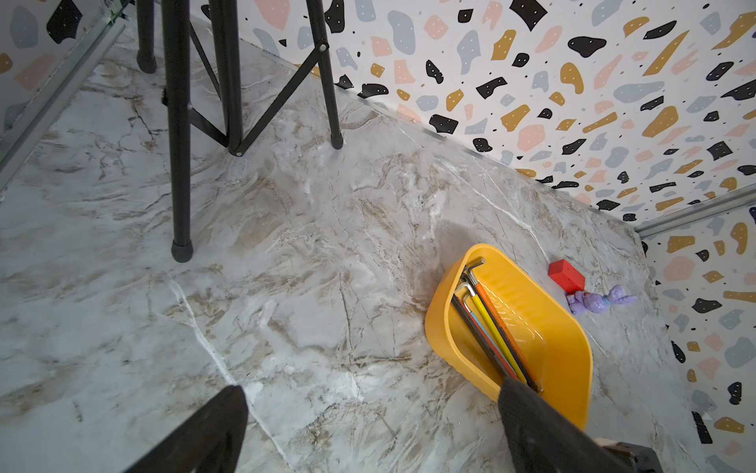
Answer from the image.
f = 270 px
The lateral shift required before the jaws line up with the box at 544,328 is 0.269 m to the right.
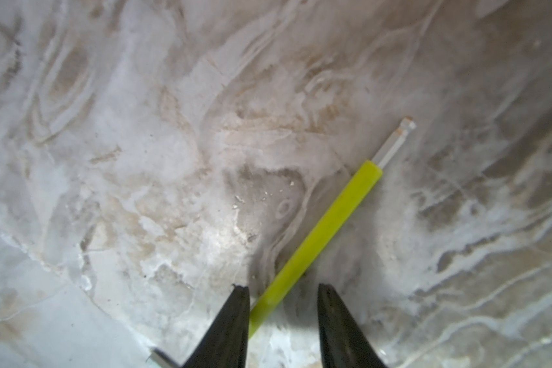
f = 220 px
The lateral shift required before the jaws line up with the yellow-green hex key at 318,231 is 0.013 m to the right.
